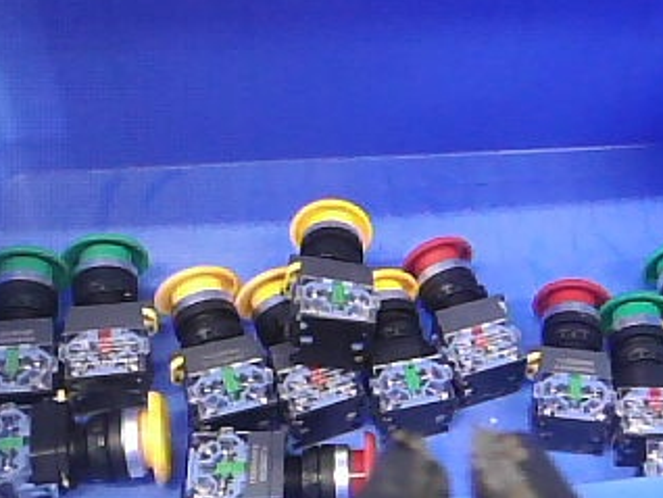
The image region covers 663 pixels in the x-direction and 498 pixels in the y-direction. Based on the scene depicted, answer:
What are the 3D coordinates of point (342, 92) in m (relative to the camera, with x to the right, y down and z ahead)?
(0.006, -0.081, 0.535)

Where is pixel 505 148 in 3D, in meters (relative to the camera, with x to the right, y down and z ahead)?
(0.098, -0.057, 0.574)

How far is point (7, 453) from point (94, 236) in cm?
10.8

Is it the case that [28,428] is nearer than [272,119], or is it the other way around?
[28,428]

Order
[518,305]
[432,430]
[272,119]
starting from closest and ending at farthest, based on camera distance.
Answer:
[432,430], [518,305], [272,119]

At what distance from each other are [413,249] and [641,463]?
0.535 feet

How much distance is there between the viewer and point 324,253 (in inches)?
18.10

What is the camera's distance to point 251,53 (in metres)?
0.51

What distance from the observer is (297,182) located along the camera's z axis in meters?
0.56

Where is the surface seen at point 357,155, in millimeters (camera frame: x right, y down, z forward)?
(14, -51, 567)

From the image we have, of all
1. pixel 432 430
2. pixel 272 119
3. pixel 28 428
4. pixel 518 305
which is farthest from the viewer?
pixel 272 119

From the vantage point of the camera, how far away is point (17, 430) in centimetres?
42.0

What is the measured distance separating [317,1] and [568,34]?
5.13 inches

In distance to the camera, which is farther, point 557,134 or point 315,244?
point 557,134

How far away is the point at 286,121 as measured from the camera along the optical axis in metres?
0.55

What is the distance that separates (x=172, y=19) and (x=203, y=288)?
0.13m

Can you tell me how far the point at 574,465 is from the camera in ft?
1.45

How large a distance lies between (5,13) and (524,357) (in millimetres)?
277

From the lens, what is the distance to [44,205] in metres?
0.54

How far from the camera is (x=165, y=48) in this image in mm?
505

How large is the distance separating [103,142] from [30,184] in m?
0.04

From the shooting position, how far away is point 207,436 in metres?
0.42

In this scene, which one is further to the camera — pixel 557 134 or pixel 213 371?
pixel 557 134
